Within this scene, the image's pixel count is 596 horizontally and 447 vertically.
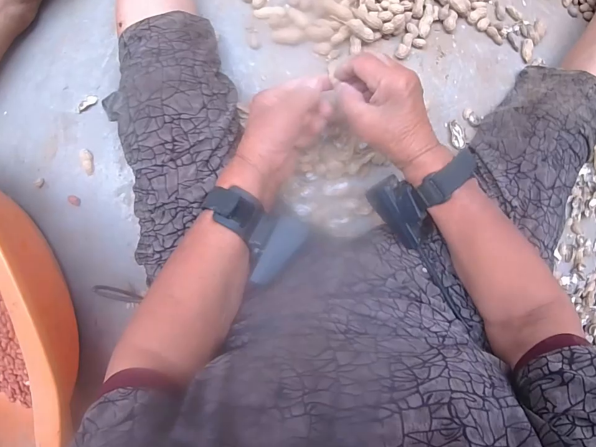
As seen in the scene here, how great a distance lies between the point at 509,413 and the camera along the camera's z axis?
206 mm

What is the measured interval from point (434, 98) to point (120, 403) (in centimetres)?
47.7

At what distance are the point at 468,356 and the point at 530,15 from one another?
50.9cm

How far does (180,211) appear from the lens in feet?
1.138

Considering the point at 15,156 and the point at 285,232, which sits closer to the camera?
the point at 285,232

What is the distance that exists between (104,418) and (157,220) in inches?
7.72

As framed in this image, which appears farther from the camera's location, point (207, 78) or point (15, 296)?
point (207, 78)

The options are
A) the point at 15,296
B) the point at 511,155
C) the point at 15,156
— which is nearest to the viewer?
the point at 15,296

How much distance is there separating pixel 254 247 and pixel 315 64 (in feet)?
0.830

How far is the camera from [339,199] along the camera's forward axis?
0.465 m

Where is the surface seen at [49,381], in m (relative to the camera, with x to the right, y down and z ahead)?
(-0.235, 0.152, 0.284)

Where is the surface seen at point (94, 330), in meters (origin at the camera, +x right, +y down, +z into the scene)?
(-0.294, 0.158, 0.484)

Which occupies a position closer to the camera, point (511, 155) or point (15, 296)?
point (15, 296)

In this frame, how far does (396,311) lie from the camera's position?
0.313 metres

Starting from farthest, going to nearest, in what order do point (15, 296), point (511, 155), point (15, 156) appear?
point (15, 156) > point (511, 155) > point (15, 296)

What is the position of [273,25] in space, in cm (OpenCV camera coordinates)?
(-3.5, -25.4, 44.7)

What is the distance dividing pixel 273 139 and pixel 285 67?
6.42 inches

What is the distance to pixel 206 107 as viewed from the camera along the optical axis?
14.45 inches

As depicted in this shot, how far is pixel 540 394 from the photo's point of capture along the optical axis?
214 millimetres

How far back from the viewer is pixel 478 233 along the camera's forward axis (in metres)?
0.316

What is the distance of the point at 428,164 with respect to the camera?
32.9cm

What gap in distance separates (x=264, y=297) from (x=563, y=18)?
24.16 inches

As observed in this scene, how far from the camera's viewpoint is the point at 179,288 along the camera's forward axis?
0.293m
